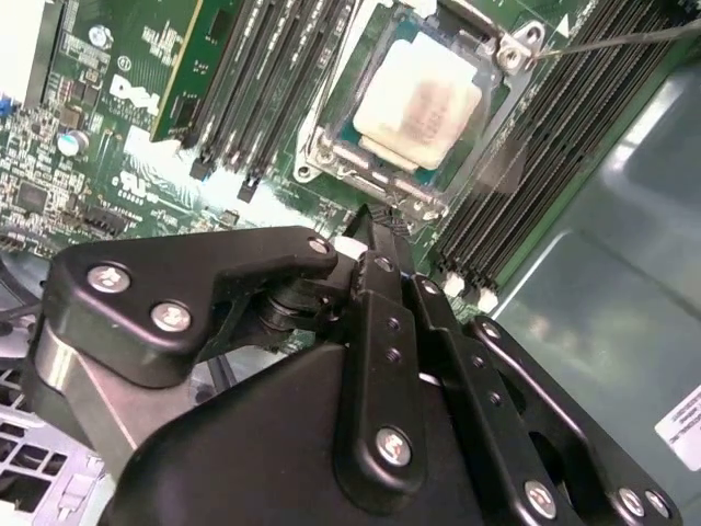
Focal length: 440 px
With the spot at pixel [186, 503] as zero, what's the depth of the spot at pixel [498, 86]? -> 5.1 inches
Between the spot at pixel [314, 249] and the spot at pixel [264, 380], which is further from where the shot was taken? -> the spot at pixel [314, 249]
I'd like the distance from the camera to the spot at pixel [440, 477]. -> 2.8 inches
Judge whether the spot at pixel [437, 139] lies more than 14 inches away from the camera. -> no
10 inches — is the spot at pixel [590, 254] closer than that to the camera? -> yes
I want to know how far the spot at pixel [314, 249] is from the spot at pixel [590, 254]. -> 5.4 inches
